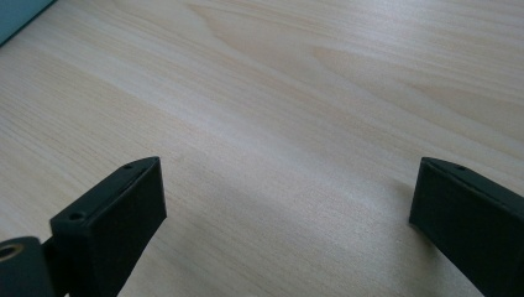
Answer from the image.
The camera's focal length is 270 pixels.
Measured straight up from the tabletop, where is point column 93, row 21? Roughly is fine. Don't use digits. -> Zero centimetres.
